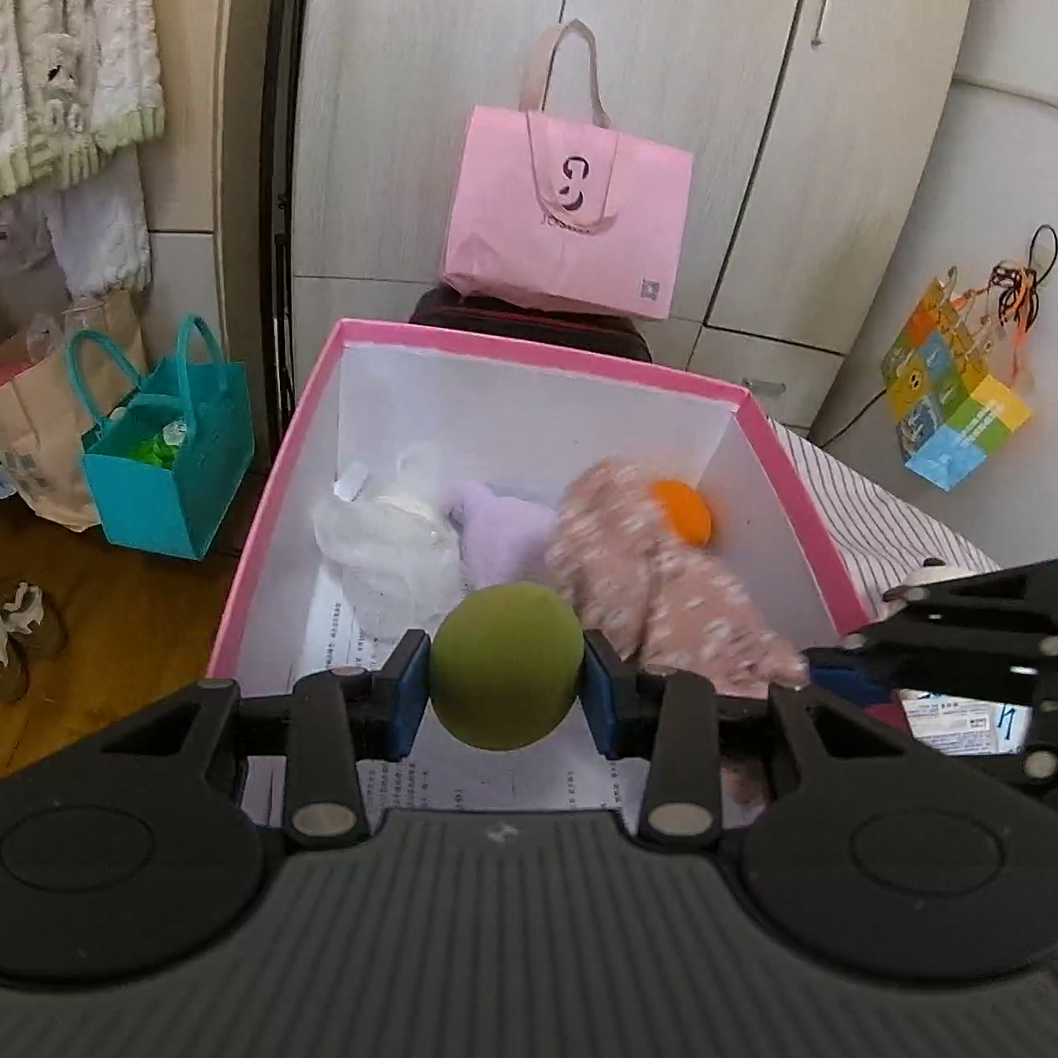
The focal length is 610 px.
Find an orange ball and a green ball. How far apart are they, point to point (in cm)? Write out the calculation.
Orange ball: at (684, 504), depth ≈ 30.4 cm
Green ball: at (507, 652), depth ≈ 13.1 cm
Offset across the image ≈ 9.9 cm
Depth offset = 30.4 - 13.1 = 17.3 cm
Straight-line distance = √(offset across the image² + depth offset²) = √(9.9² + 17.3²) = 19.9 cm
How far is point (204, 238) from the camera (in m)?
0.926
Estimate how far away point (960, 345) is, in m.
0.643
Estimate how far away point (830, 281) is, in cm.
94.0
